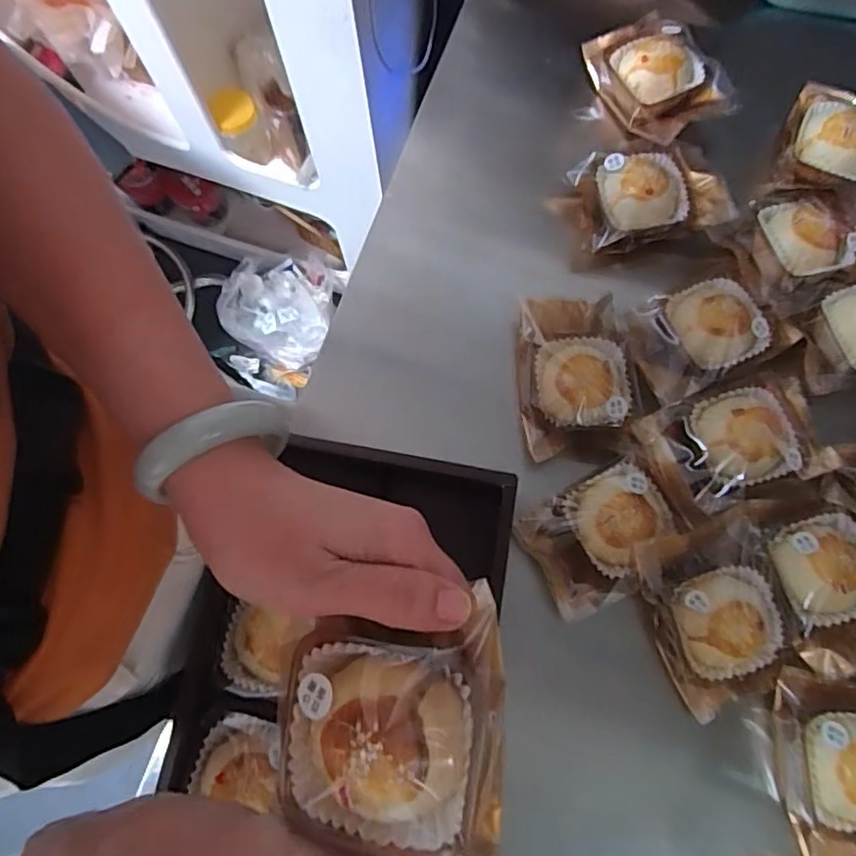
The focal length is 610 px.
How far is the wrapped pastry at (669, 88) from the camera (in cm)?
50.8
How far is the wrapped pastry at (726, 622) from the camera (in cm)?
38.3
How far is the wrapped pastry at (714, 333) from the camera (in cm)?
44.1
